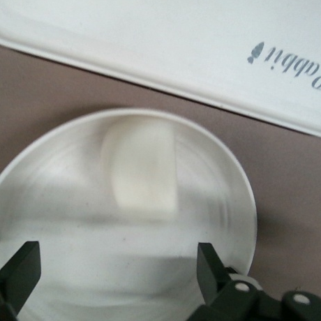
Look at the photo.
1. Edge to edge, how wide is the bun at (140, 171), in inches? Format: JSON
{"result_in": 2}
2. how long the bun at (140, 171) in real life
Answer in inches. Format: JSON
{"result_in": 3}
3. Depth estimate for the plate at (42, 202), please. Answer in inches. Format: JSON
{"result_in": 7}
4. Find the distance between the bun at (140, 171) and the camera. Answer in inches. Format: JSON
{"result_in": 7}
